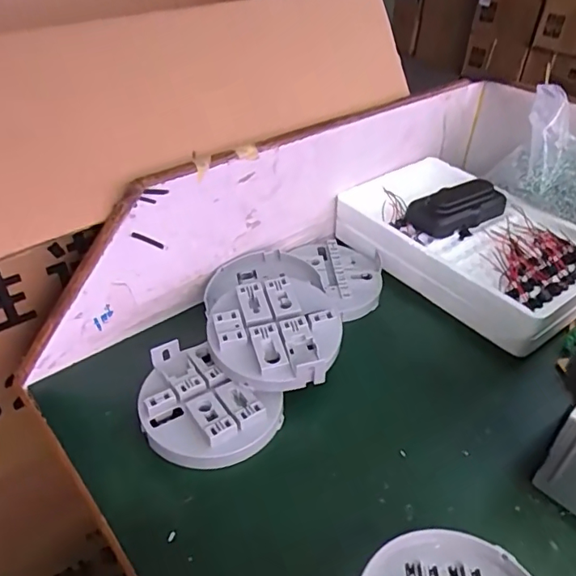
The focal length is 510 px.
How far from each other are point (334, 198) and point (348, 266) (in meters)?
0.079

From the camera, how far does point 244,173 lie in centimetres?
42.8

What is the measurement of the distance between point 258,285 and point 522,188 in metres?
0.304

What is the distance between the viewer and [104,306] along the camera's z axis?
401 millimetres

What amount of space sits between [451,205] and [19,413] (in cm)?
45.9

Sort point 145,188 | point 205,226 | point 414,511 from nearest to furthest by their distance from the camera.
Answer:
point 414,511
point 145,188
point 205,226

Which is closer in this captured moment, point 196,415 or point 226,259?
point 196,415

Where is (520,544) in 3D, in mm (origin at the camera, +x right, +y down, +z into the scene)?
(142, 157, 312)

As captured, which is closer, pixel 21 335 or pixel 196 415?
pixel 196 415

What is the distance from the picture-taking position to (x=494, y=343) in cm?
44.0

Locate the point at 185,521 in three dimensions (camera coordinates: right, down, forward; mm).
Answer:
(-63, 144, 316)

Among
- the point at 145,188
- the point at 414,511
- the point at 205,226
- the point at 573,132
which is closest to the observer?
the point at 414,511

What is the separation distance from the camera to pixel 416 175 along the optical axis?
58.8 centimetres

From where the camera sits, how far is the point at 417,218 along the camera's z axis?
19.70 inches

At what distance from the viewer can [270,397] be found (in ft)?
1.215

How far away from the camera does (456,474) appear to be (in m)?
0.349

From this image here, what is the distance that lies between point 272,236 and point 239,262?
1.82 inches

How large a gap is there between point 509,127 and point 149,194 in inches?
19.99

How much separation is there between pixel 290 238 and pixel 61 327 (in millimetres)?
233

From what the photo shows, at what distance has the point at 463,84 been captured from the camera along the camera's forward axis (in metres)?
0.604

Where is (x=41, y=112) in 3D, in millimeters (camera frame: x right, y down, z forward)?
(-100, -71, 207)

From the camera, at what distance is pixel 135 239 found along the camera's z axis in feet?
1.274

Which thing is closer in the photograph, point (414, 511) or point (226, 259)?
point (414, 511)
